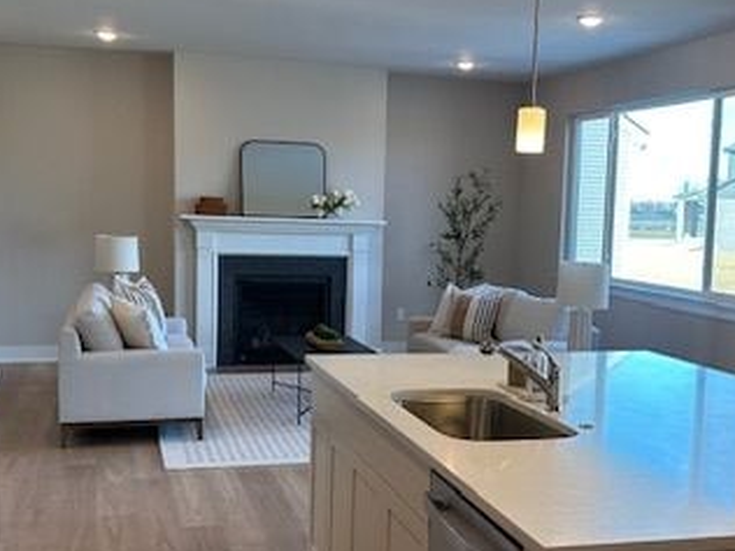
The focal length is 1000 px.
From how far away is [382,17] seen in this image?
6.36m

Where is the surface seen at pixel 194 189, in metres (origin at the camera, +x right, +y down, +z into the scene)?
(-1.43, -0.71, 8.42)

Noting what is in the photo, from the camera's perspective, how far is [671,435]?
2.57 meters

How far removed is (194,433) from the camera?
19.9 feet

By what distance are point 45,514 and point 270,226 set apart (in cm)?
411

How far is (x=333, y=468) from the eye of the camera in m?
3.41

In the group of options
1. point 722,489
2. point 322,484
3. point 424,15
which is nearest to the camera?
point 722,489

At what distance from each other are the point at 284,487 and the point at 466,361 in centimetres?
176

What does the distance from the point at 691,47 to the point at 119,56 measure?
459 cm

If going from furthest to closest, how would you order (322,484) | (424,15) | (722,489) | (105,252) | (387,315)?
(387,315), (105,252), (424,15), (322,484), (722,489)

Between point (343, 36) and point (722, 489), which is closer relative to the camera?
point (722, 489)

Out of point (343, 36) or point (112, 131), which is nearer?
point (343, 36)

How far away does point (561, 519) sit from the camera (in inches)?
72.0

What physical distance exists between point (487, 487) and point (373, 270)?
6736mm

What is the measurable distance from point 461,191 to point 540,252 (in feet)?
3.12

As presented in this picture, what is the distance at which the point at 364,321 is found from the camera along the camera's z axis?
8775mm

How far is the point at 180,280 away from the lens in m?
8.43

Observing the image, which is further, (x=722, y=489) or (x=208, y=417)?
(x=208, y=417)

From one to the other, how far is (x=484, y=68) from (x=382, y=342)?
105 inches

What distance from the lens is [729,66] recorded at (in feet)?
20.9

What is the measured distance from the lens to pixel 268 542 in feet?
13.8

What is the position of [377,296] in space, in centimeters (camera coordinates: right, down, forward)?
(10, 19, 884)

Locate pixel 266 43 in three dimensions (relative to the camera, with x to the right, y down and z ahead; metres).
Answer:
(-0.75, -1.74, 7.61)
